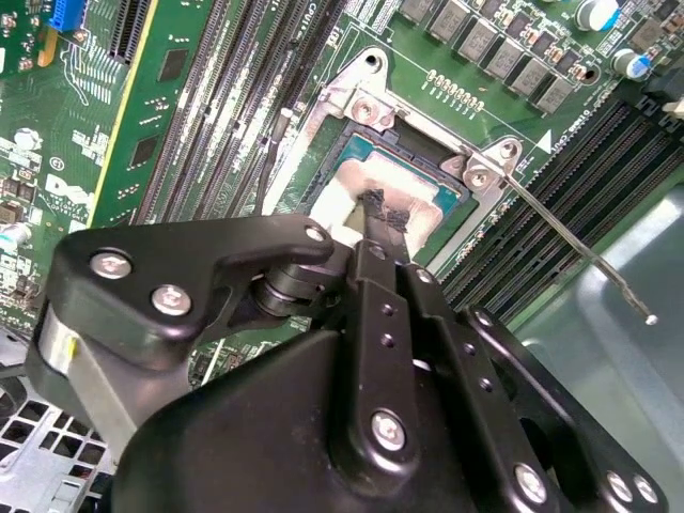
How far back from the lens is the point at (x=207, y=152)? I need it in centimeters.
Roughly 14.8 centimeters from the viewpoint.

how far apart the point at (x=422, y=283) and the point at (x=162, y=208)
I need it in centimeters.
About 10.2 centimeters.

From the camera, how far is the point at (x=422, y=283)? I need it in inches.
The depth is 4.8 inches.

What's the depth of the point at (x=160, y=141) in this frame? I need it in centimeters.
The point at (x=160, y=141) sits about 14.1 centimeters away.

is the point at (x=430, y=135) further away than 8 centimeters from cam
Yes.

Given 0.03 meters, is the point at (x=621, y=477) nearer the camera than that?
No.

